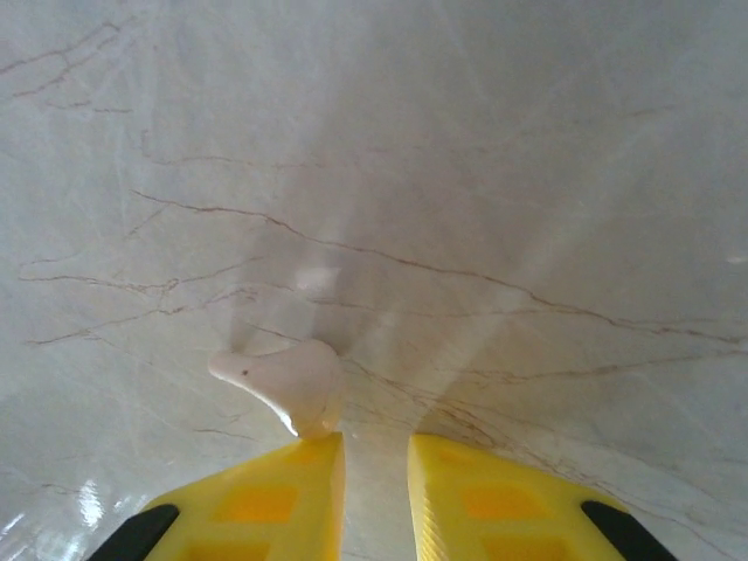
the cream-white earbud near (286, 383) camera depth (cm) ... 8
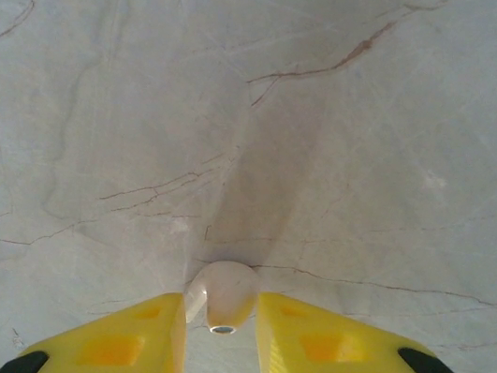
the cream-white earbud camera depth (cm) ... 10
